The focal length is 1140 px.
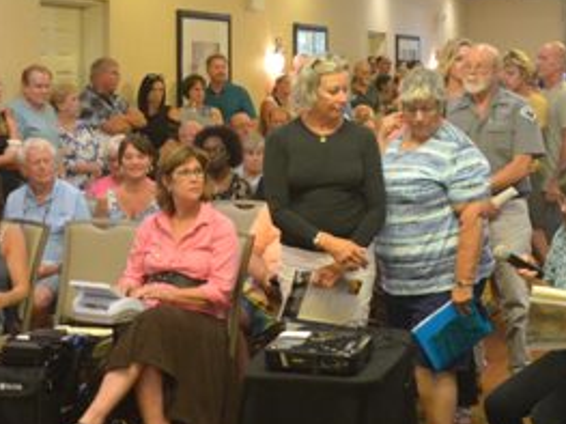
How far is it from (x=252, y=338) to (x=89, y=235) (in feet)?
2.81

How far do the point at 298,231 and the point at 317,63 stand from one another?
0.65 metres

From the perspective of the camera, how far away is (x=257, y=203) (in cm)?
557

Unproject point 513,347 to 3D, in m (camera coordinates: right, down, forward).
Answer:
(1.07, 0.63, 5.29)

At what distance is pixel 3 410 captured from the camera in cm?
448

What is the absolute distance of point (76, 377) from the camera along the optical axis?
4.69 meters

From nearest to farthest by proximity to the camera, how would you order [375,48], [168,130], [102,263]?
1. [102,263]
2. [168,130]
3. [375,48]

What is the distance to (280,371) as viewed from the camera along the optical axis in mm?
3503

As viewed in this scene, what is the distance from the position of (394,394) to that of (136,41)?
6249mm

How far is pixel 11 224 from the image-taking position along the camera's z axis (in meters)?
5.04

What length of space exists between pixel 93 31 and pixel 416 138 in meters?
5.07

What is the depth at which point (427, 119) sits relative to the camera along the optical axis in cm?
427

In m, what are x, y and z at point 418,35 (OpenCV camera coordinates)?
(2.21, -2.87, 18.34)

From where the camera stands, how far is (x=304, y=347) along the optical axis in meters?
3.51

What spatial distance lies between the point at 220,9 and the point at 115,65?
311 centimetres

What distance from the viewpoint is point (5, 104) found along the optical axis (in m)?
7.38

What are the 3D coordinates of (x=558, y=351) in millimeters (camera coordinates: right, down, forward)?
(949, 482, 3909)

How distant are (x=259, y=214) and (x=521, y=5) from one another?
1883 centimetres

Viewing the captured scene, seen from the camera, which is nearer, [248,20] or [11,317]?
[11,317]

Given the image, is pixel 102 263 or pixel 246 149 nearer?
pixel 102 263

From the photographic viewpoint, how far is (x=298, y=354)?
137 inches

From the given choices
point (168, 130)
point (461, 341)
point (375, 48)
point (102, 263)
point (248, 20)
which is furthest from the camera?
point (375, 48)

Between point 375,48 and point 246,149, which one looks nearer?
point 246,149
